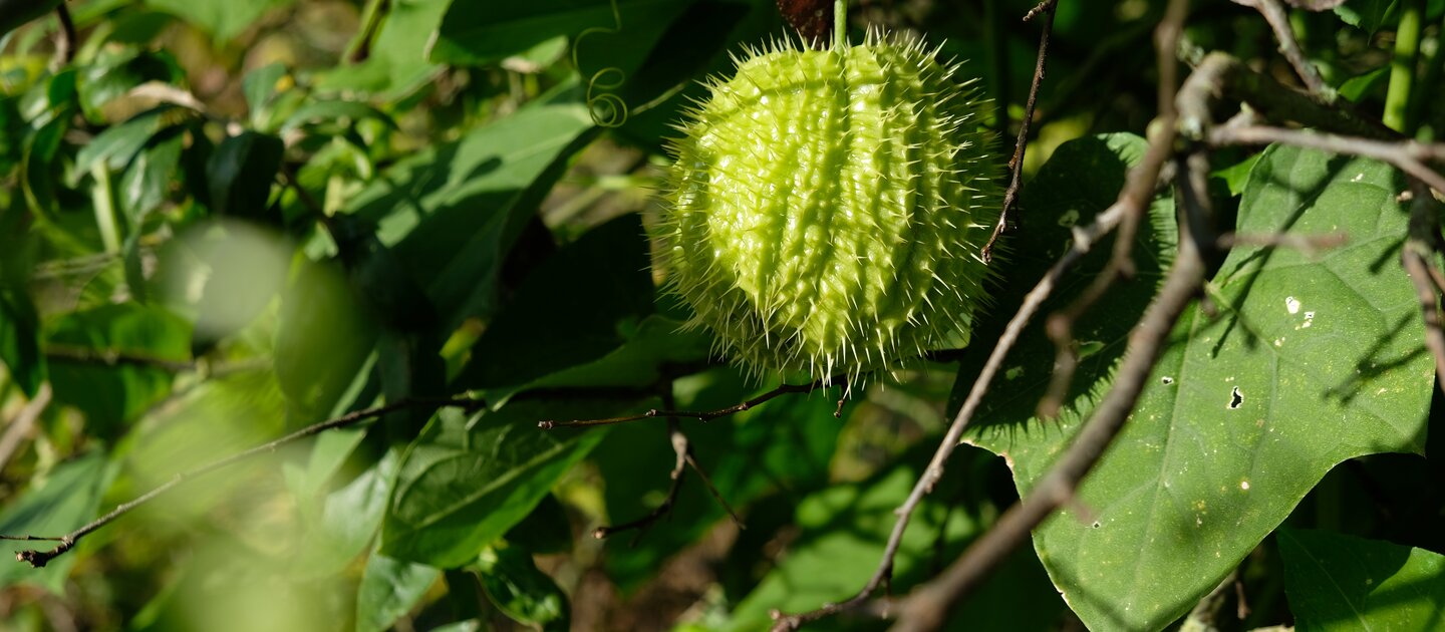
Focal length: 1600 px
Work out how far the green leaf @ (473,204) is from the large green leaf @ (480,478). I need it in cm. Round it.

9 cm

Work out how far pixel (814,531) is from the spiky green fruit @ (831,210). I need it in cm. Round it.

19 cm

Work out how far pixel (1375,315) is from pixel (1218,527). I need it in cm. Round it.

5 cm

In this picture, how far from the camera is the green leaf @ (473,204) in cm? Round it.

42 cm

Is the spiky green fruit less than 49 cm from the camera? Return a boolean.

True

